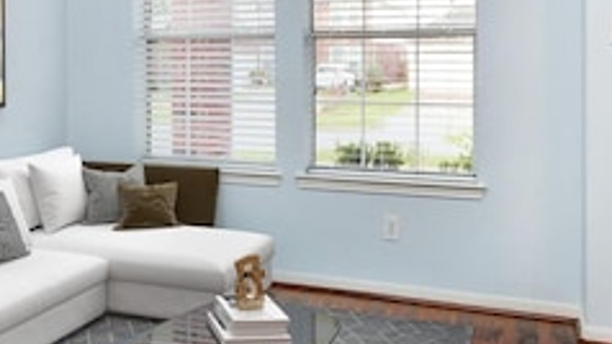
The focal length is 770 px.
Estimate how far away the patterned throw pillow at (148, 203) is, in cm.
432.0
